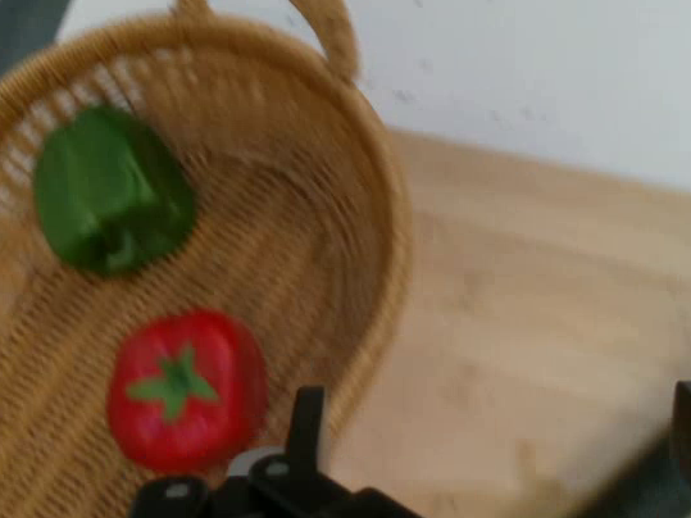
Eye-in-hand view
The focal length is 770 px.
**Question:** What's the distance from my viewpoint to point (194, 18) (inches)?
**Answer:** ~15.7 in

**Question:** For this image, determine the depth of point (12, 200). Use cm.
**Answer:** ~44.2 cm

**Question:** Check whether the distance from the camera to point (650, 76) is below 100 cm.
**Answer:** yes

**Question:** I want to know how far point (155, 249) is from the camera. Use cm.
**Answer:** ~41.8 cm

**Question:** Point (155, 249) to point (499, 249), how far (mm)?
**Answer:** ~184 mm

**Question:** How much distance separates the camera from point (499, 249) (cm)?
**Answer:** ~41.3 cm

